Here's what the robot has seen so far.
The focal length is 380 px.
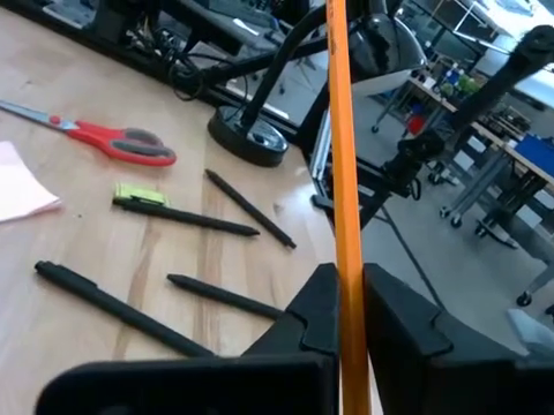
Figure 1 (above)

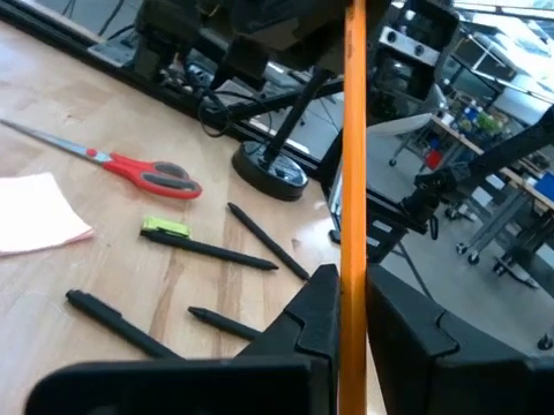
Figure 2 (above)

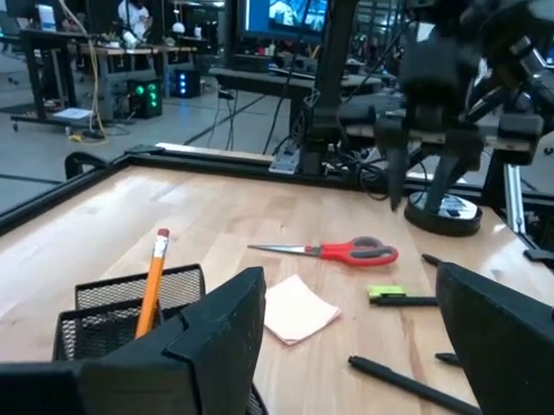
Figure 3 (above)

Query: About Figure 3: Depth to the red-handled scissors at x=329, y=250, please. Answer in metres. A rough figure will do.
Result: 0.5 metres
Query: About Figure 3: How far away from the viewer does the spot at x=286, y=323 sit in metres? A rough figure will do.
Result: 0.4 metres
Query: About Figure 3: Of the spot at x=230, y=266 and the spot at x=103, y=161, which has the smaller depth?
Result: The spot at x=230, y=266
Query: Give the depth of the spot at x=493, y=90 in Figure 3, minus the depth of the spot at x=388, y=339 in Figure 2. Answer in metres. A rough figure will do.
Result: 0.4 metres
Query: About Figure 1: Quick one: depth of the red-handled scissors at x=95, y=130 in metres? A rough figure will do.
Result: 0.4 metres
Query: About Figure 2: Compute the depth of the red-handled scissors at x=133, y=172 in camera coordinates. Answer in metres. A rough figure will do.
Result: 0.4 metres
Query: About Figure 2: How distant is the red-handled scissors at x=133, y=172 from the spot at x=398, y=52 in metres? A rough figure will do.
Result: 0.3 metres
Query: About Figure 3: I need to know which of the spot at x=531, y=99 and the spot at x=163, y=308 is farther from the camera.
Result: The spot at x=531, y=99
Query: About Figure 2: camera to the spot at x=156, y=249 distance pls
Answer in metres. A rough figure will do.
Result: 0.3 metres
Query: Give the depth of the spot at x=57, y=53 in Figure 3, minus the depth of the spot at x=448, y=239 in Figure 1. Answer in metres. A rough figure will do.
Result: 0.6 metres
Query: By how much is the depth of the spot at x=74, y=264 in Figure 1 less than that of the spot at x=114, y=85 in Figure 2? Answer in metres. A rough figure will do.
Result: 0.3 metres
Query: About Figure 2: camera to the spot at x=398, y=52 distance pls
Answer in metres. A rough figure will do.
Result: 0.2 metres
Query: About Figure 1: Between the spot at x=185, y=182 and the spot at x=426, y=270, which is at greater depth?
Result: The spot at x=426, y=270
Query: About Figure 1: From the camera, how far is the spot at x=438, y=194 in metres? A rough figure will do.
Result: 4.5 metres
